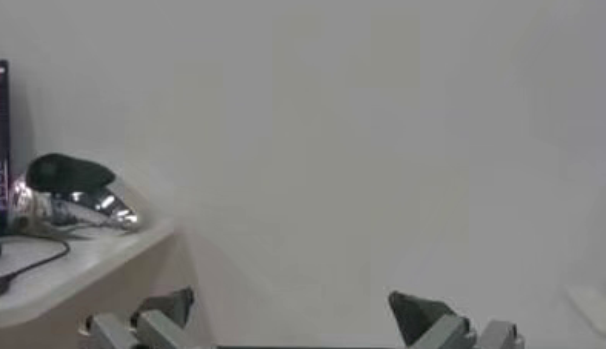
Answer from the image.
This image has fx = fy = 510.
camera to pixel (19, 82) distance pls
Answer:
77.1 centimetres
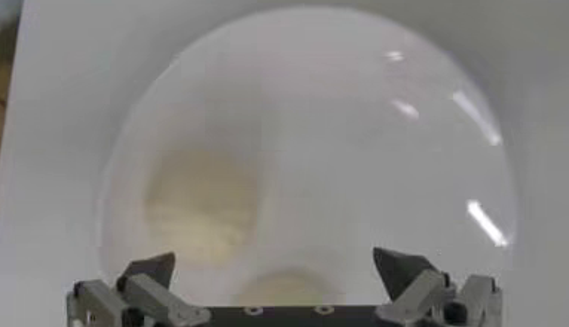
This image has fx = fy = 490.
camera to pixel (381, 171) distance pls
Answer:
38.5 centimetres
